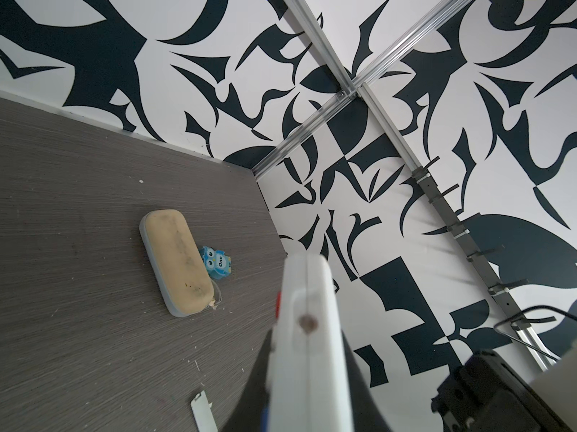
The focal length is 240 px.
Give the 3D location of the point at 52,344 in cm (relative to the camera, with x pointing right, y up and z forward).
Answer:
(-26.6, -13.5, 29.7)

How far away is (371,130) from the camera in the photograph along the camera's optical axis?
2.323ft

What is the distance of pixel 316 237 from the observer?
31.19 inches

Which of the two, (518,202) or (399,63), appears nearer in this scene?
(518,202)

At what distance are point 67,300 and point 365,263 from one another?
0.633m

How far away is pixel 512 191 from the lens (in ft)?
1.753

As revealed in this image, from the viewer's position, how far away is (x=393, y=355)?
0.658 metres

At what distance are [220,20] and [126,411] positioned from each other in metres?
0.579

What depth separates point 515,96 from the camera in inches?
21.08

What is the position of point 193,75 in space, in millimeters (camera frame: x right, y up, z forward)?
(-198, 278, 512)

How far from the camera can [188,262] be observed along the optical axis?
428mm

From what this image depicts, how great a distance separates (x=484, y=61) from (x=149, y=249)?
2.783ft

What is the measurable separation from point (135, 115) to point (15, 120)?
184 mm

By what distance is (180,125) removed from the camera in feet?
1.974

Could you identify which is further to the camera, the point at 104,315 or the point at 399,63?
the point at 399,63

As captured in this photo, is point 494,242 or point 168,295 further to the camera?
point 494,242

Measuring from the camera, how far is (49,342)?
296 millimetres

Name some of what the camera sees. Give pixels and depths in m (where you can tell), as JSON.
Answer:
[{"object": "remote", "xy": [308, 355]}, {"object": "beige oblong case", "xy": [176, 262], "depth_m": 0.413}, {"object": "blue owl tag", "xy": [216, 262], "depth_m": 0.512}]
